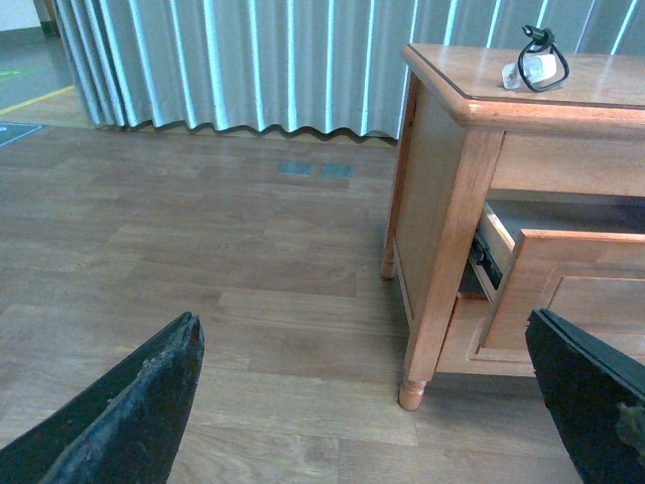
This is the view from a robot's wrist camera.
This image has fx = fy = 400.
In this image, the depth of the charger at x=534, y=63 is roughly 39 centimeters.
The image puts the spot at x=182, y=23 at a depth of 162 centimeters.
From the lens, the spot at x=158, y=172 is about 149 centimeters away.
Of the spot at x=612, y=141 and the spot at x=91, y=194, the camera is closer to the spot at x=612, y=141.
